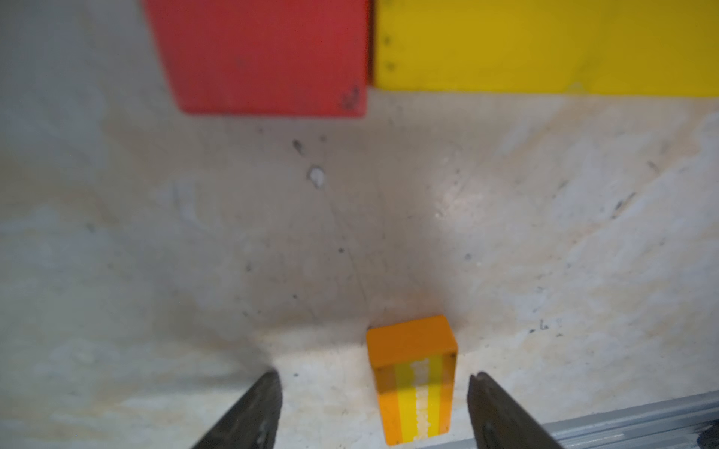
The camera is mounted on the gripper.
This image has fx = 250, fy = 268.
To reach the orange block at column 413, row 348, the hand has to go right.
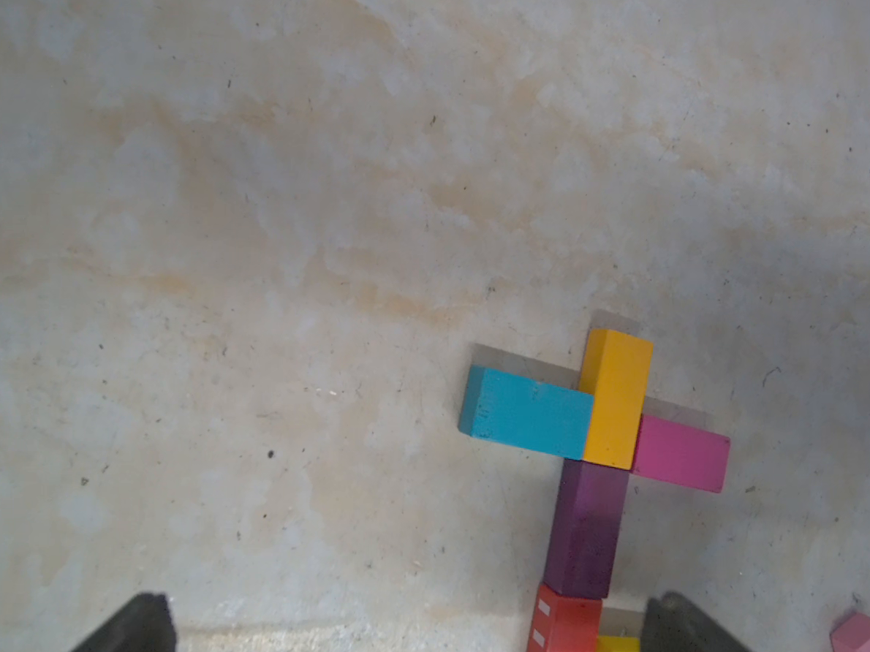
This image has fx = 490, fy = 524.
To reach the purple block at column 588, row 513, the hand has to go right.
